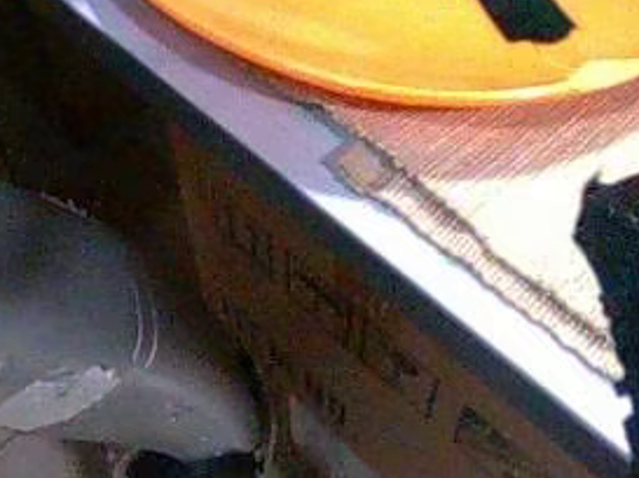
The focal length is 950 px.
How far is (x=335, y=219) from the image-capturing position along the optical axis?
215 millimetres

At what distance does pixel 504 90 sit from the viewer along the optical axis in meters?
0.21

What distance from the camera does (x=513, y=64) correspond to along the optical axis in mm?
223

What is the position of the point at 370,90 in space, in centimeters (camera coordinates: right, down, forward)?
(1.2, -3.4, 21.7)

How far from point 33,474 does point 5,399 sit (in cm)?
55.8

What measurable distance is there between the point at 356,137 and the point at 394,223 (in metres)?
0.02

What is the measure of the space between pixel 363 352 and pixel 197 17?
0.877ft

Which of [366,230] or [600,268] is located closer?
[600,268]

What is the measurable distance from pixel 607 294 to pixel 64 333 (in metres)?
0.32

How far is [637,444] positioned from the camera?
0.10 meters

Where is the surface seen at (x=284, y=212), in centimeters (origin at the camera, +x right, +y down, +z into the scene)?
(-0.9, -0.7, 23.0)

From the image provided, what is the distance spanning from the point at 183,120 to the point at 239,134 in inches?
0.89

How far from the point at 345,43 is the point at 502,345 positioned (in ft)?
0.26

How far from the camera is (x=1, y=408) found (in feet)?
1.26

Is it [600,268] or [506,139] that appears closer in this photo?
[600,268]

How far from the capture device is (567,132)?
22.2cm

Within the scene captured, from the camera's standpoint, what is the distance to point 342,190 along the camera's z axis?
21.8 cm

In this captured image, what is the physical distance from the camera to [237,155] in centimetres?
23.3

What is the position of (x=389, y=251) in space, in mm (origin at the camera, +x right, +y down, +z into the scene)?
(15, 2, 210)

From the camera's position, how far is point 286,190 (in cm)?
22.4
